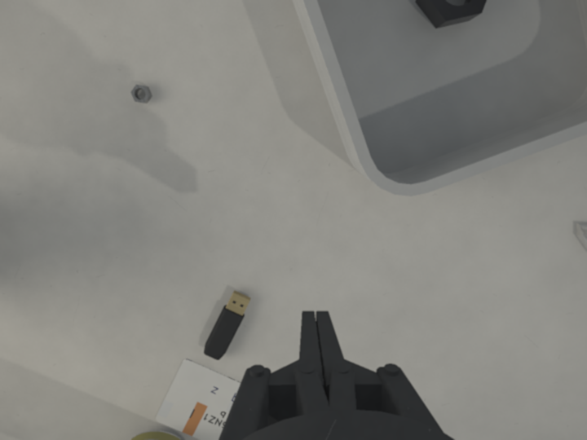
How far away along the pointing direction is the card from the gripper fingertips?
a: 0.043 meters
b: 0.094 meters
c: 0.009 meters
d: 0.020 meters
b: 0.094 meters

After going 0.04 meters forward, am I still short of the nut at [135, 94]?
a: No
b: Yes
b: Yes

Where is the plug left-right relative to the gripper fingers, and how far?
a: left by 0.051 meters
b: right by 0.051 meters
a: left by 0.051 meters

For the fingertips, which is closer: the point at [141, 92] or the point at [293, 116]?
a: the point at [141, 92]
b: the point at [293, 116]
b: the point at [293, 116]

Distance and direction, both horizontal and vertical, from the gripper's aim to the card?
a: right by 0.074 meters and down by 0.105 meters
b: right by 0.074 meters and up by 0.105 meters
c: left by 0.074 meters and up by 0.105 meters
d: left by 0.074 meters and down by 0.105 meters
d: left by 0.074 meters and down by 0.105 meters

